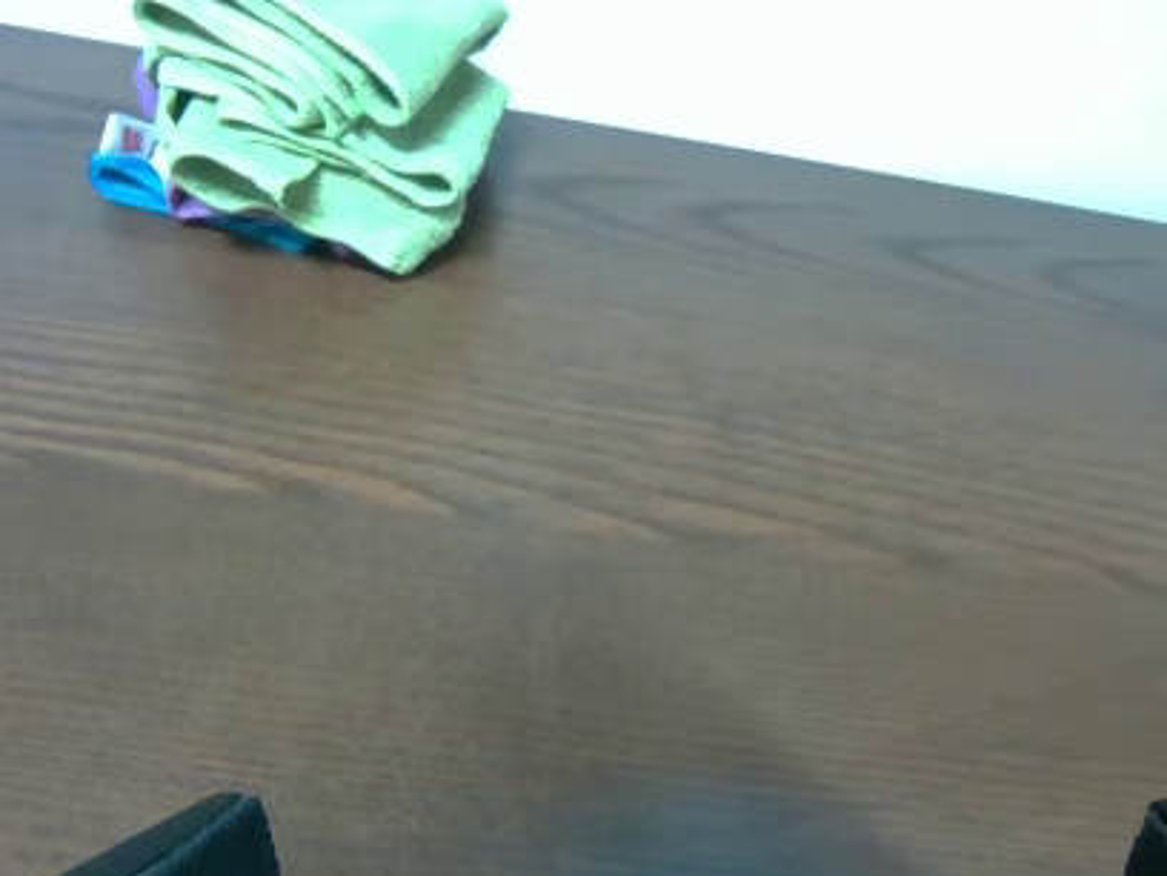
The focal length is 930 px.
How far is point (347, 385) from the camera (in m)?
0.352
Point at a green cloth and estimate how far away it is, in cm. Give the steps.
Location: (333, 110)
Opposite edges: (161, 135), (493, 135)
Size in the image = 493 − 161 = 332 px
Actual size ≈ 13.4 cm
Distance from the camera = focal length × actual size / size in the image = 930 × 13.4 / 332 = 37.5 cm
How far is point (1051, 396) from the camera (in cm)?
43.6
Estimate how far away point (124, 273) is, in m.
0.377
